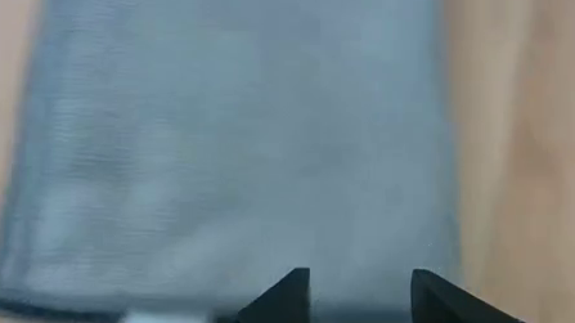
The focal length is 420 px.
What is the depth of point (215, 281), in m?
0.13
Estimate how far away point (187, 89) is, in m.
0.15
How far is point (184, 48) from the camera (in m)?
0.15
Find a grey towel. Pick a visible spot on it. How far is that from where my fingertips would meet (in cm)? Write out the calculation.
Where the fingertips would meet: at (362, 287), depth ≈ 11.0 cm
Grey towel: at (236, 149), depth ≈ 14.6 cm
Forward = object depth − fingertip depth = 14.6 − 11.0 = 3.6 cm
Right of the fingertips ≈ -4.1 cm
Down from the fingertips ≈ -4.2 cm
Total distance = √(forward² + right² + down²) = √(3.6² + (-4.1)² + (-4.2)²) = 6.9 cm
